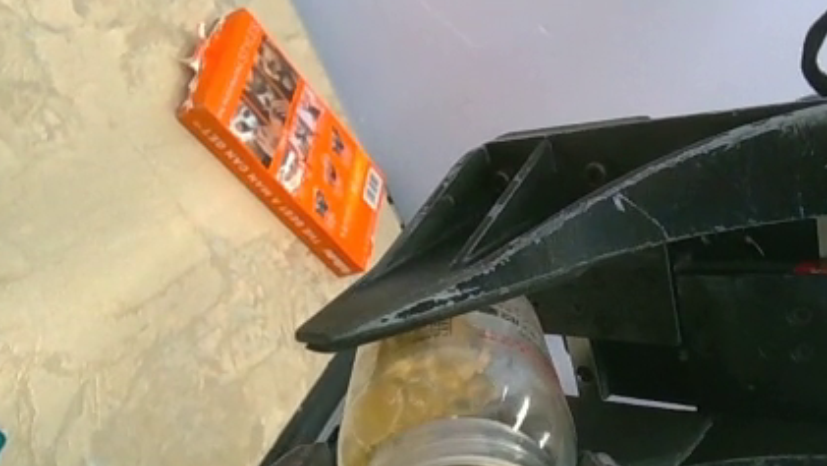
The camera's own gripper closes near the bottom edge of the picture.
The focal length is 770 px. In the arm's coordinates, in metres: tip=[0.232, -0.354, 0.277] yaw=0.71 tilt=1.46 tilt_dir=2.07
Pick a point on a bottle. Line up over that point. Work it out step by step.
Bottle: at (456, 443)
Spot straight below the gripper: (451, 462)
Gap right in the picture ≈ -0.014 m
Gap up in the picture ≈ -0.002 m
Picture right, in the arm's axes = (cos(yaw), sin(yaw)) = (cos(0.71), sin(0.71)) = (0.758, 0.652)
Picture up, in the arm's axes = (-sin(yaw), cos(yaw)) = (-0.652, 0.758)
Move = gap right × picture right + gap up × picture up = -0.014 × (0.758, 0.652) + (-0.002) × (-0.652, 0.758) = (-0.009, -0.011) m
Target = tip + move = (0.232, -0.354) + (-0.009, -0.011) = (0.223, -0.365) m
Distance to move = √((-0.009)² + (-0.011)²) = 0.014 m
Lined up before moving (within 0.02 m)? 0.014 < 0.02, so yes
